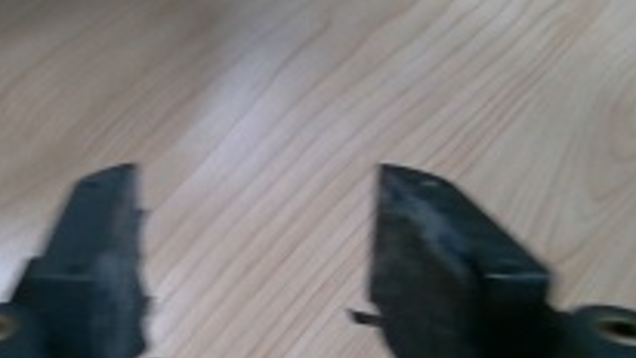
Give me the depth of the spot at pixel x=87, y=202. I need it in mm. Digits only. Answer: 92
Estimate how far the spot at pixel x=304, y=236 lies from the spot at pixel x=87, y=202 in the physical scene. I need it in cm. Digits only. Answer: 14.6
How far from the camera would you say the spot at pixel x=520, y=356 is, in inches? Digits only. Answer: 3.3
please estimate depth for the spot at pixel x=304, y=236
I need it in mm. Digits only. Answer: 234
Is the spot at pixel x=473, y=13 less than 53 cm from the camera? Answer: Yes.
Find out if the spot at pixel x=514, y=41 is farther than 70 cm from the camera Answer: No.
